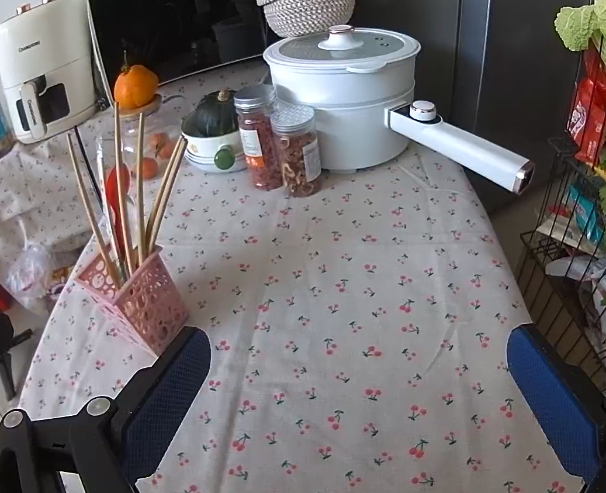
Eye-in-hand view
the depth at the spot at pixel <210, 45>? 63 centimeters.
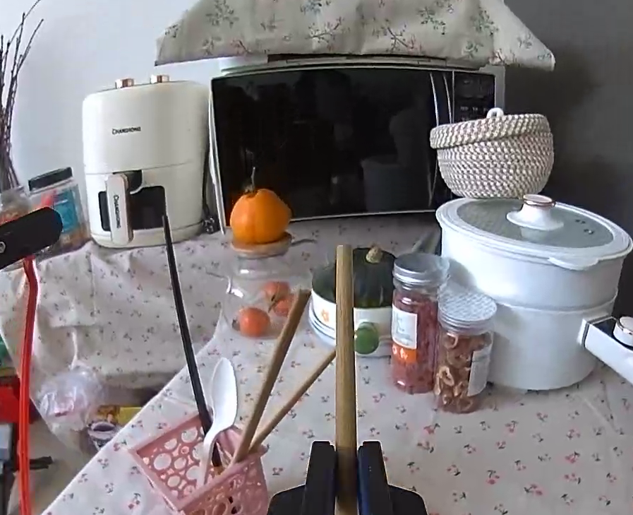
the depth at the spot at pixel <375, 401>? 45 centimeters.
